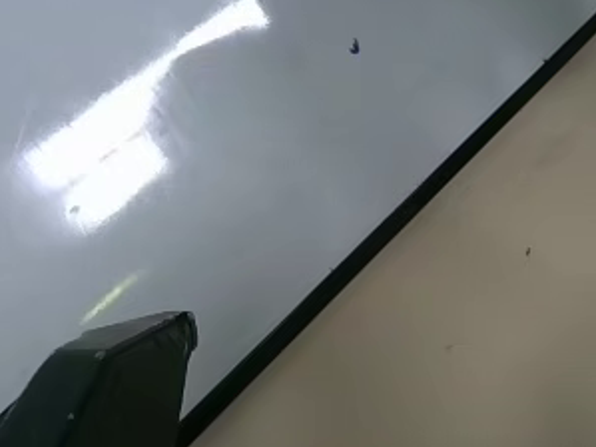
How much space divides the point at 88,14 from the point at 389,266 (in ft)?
0.284

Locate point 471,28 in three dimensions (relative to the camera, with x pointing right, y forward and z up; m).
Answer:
(0.047, 0.211, 0.053)

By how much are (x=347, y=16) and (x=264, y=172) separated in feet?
0.155

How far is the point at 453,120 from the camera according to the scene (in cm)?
20.3

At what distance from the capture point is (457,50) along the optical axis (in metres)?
0.208

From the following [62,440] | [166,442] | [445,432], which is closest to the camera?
[62,440]

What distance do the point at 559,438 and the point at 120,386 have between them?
0.347 ft

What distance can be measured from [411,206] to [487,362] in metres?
0.044

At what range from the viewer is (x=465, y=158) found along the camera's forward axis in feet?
0.665

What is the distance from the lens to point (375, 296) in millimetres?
185

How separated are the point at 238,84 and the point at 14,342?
73 millimetres

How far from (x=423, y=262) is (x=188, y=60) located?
0.234ft

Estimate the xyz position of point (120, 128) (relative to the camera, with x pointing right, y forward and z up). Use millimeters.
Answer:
(-36, 169, 19)

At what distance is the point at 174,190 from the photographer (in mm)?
170

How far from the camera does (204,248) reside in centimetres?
17.0

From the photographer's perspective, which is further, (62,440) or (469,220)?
(469,220)

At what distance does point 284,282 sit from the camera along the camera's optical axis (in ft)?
0.575

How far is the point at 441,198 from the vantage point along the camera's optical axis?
20.1 centimetres

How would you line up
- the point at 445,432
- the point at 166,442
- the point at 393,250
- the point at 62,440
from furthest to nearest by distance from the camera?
the point at 393,250
the point at 445,432
the point at 166,442
the point at 62,440

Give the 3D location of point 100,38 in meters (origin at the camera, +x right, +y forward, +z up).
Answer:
(-0.041, 0.172, 0.038)

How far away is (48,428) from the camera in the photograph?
0.069 meters

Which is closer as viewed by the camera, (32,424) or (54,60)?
(32,424)

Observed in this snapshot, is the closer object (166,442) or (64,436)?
(64,436)
